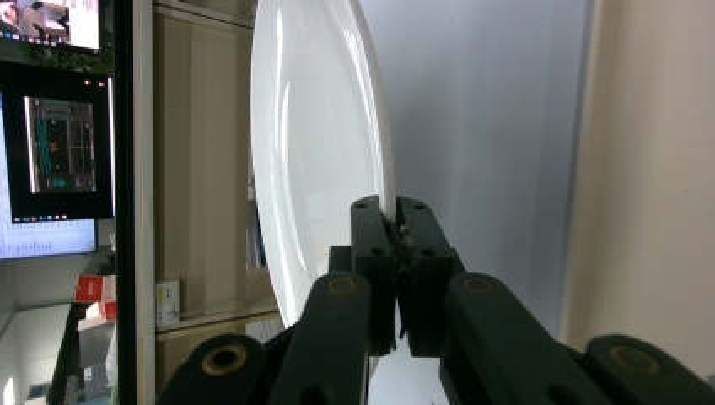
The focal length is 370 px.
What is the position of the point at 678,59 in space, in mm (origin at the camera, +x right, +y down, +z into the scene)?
(107, -48, 121)

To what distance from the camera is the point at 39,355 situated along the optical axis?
12.677ft

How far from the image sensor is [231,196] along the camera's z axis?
4.834 ft

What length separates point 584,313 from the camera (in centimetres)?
14.3

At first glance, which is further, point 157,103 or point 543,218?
point 157,103

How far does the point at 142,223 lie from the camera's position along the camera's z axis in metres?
1.178

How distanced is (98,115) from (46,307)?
3493 mm

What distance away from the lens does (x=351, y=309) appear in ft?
0.214

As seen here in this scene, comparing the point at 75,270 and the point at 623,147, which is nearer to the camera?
the point at 623,147

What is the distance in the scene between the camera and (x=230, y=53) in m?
1.395

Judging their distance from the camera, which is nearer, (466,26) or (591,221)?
(591,221)

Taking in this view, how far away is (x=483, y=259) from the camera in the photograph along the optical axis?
0.608 feet

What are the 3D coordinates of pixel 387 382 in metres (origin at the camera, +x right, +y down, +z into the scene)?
(0.020, 0.123, 0.250)

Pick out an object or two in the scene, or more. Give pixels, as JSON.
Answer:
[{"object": "plate", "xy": [311, 142]}]

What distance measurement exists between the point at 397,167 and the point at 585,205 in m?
0.118

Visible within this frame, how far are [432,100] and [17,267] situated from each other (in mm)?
4573

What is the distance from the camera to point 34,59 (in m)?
1.394

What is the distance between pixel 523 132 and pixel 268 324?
5.336 ft
